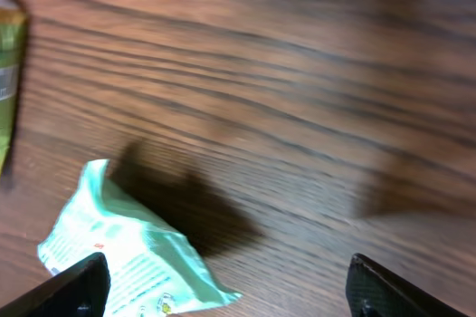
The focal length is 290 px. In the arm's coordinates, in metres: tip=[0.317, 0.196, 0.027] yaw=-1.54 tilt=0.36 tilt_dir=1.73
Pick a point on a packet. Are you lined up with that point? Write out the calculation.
Packet: pixel (163, 283)
Going straight down, the gripper lands at: (255, 209)
Offset right in the image: about -0.030 m
Offset up in the image: about -0.027 m
Image right, in the arm's axes = (cos(yaw), sin(yaw)) = (cos(-1.54), sin(-1.54)) = (0.031, -1.000)
Image up, in the arm's axes = (-sin(yaw), cos(yaw)) = (1.000, 0.031)
Move = offset right * image right + offset up * image up = -0.030 * (0.031, -1.000) + (-0.027) * (1.000, 0.031) = (-0.028, 0.029) m
New position = tip + move = (0.317, 0.196) + (-0.028, 0.029) = (0.289, 0.225) m
Distance to move = sqrt((-0.028)^2 + 0.029^2) = 0.040 m
Lined up (within 0.02 m)? 0.040 >= 0.02, so no
